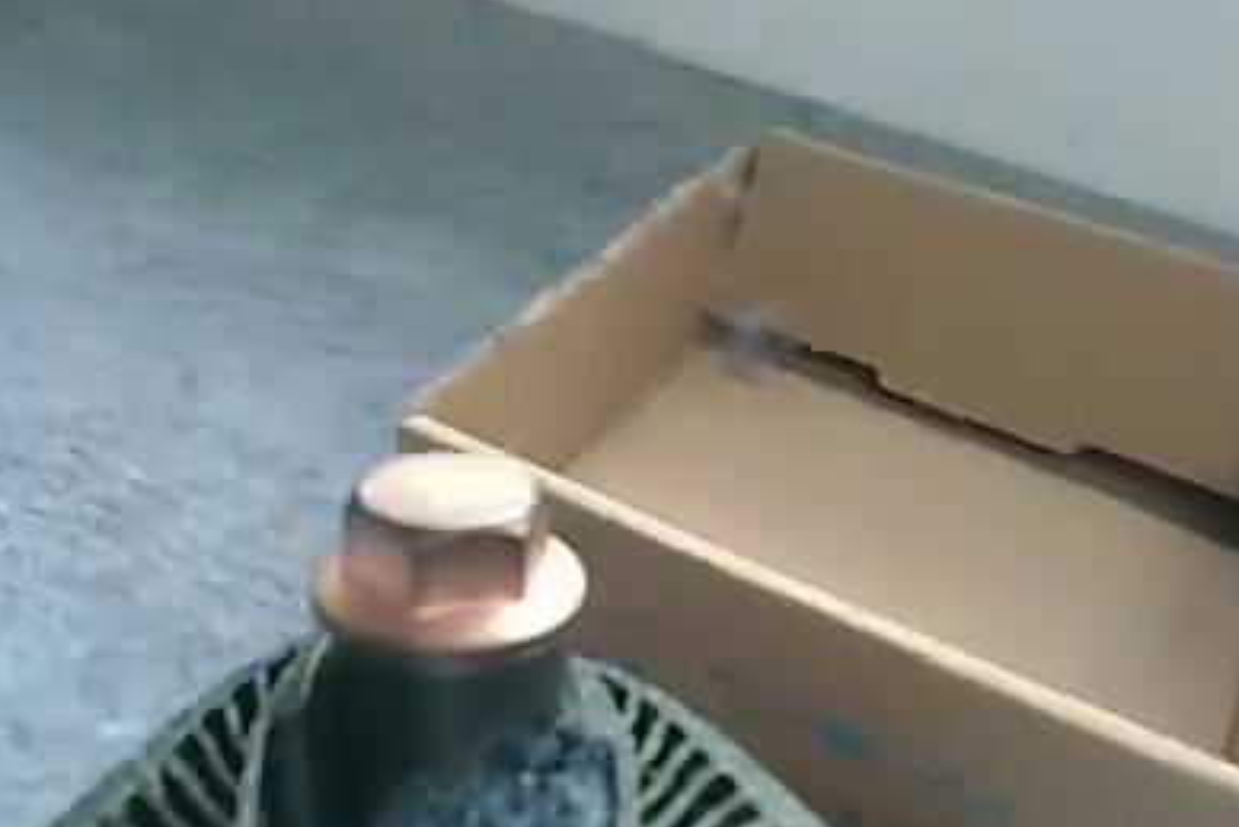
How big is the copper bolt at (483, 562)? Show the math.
Physical size ≈ 1.9 cm
Opposite edges: (347, 524), (583, 590)
Size in pixels = sqrt((583 - 347)^2 + (590 - 524)^2) = 245 px
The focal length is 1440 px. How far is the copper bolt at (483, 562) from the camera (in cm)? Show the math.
Distance = focal length * physical size / size in pixels = 1440 * 1.9 / 245 = 11.2 cm
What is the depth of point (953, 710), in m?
0.220
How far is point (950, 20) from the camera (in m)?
0.464
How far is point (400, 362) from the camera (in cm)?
36.3
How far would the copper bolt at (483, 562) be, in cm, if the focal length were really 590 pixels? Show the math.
Distance = focal length * physical size / size in pixels = 590 * 1.9 / 245 = 4.6 cm
